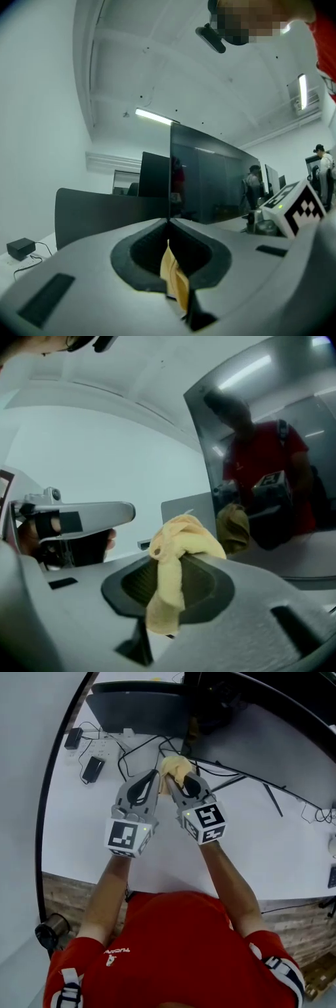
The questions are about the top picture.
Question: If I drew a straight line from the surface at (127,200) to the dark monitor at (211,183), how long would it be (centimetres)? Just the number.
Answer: 26.5

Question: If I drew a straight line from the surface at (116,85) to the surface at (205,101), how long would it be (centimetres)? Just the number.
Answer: 242.5

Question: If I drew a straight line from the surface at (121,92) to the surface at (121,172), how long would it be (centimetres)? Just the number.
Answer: 253.1

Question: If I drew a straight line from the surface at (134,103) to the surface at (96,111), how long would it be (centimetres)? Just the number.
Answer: 131.6

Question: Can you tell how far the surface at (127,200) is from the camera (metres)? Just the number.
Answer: 0.283

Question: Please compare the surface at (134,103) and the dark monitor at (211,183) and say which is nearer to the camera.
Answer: dark monitor at (211,183)

